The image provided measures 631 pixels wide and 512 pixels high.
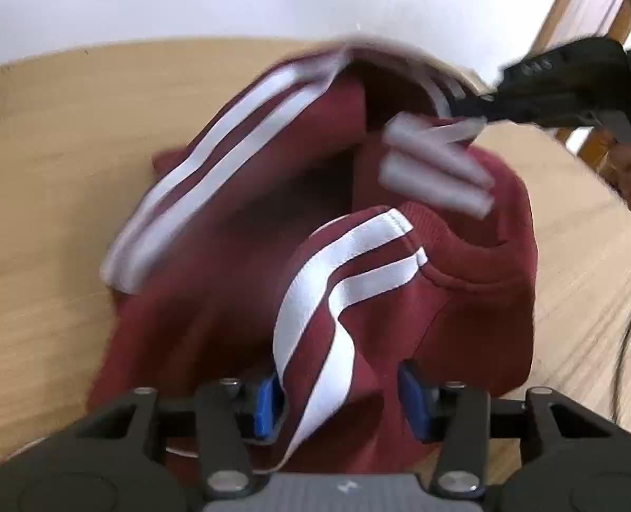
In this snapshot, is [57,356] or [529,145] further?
[529,145]

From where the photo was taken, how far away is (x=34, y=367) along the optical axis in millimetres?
188

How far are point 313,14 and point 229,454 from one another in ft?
2.602

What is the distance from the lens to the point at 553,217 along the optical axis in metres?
0.525

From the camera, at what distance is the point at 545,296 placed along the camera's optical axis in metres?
0.390

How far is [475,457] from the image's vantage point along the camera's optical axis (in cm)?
6.3

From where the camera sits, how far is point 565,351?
0.340 m

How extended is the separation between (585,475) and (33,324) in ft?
0.917

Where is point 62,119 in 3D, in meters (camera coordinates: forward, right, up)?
(0.357, -0.287, 0.155)

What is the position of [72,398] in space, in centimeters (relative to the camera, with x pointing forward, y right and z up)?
(18.4, -14.1, -7.9)

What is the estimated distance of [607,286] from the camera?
1.460 ft

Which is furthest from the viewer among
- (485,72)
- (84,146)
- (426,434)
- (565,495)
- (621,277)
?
(485,72)

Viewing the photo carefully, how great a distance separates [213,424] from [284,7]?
0.748m

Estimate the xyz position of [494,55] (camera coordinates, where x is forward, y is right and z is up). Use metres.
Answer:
(1.017, 0.539, 0.635)

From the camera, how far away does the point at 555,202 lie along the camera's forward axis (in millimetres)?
564

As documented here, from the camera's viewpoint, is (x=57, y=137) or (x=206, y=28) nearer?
(x=57, y=137)

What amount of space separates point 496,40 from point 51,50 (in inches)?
44.58

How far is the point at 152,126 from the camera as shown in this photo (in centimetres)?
37.7

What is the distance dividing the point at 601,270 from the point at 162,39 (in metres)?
0.791

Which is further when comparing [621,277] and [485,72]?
[485,72]

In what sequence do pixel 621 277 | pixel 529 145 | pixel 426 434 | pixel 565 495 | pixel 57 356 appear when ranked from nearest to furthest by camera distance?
pixel 565 495 < pixel 426 434 < pixel 57 356 < pixel 621 277 < pixel 529 145

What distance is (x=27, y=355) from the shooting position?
19.1 cm

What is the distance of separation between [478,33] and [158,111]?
941 mm
